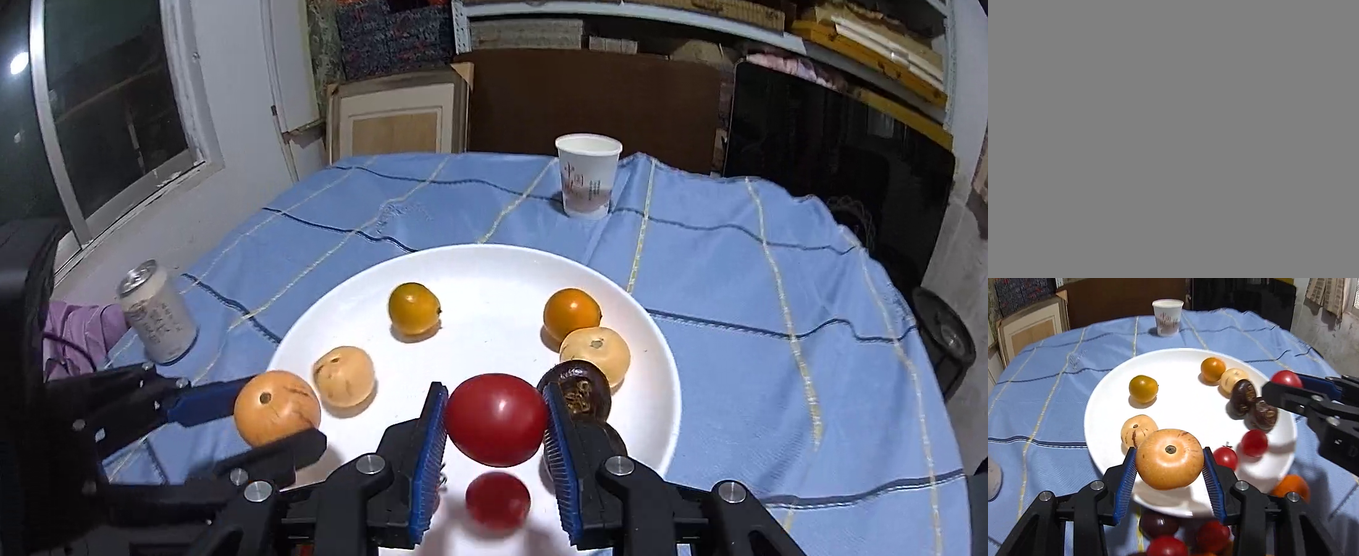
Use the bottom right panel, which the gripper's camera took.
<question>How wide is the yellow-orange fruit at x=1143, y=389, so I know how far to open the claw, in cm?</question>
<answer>4 centimeters.</answer>
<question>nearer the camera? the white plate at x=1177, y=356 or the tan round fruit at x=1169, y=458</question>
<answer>The tan round fruit.</answer>
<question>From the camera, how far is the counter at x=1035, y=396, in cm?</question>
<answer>26 centimeters.</answer>
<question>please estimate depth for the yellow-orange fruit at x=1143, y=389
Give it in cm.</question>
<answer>22 centimeters.</answer>
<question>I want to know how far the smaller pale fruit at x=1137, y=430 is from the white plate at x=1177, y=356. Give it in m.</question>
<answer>0.17 meters.</answer>
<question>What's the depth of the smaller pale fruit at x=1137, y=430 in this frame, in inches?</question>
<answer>7 inches.</answer>
